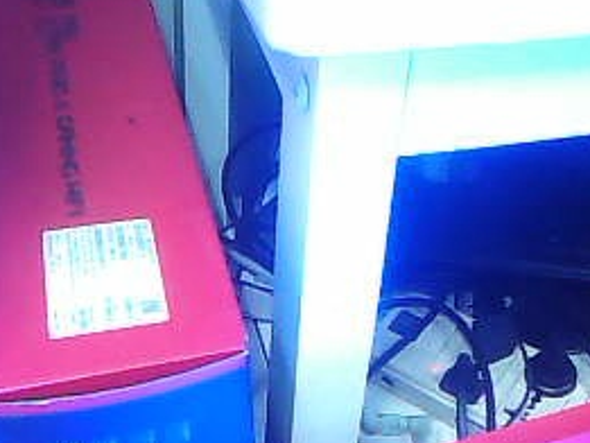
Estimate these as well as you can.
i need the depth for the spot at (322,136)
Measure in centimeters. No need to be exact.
40 centimeters from the camera.
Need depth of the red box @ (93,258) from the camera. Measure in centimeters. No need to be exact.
Around 45 centimeters.
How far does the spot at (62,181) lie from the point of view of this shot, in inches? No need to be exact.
About 19 inches from the camera.
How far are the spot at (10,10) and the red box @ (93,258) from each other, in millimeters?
The distance is about 238 millimeters.
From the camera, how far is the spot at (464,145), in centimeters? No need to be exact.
About 43 centimeters.
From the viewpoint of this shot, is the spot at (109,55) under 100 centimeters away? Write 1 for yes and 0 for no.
1
